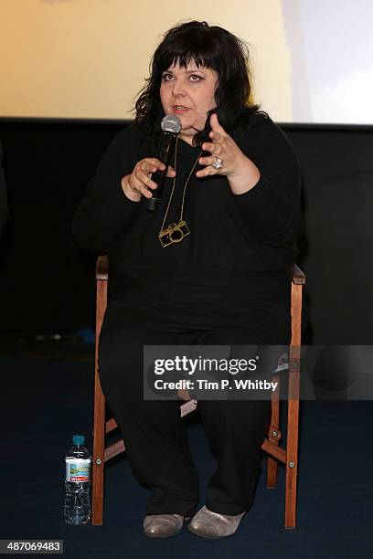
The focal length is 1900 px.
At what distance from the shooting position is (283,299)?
502cm

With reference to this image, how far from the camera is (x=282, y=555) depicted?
459cm

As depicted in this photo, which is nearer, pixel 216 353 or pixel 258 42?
pixel 216 353

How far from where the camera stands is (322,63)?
23.7ft

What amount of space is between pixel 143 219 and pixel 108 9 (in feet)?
7.85

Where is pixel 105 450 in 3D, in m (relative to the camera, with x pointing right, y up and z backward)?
(-0.21, -0.45, -4.96)

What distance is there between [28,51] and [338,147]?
144 centimetres

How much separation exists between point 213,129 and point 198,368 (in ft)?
2.09

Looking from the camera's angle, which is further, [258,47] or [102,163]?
[258,47]

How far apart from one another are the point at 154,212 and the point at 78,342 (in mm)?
4048

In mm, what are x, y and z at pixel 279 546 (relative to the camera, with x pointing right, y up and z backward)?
(230, -664, -4707)

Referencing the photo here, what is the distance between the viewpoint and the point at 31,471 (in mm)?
5668

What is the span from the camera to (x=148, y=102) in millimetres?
5254

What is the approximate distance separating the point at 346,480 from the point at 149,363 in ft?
3.90

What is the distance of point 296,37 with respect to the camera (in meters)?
7.16

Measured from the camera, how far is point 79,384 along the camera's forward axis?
779 cm

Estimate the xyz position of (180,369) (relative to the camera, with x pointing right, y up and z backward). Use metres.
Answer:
(-0.01, -0.23, -4.77)

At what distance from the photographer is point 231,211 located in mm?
4941

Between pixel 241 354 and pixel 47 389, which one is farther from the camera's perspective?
pixel 47 389

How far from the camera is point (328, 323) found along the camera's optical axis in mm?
8219

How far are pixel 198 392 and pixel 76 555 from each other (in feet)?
1.72
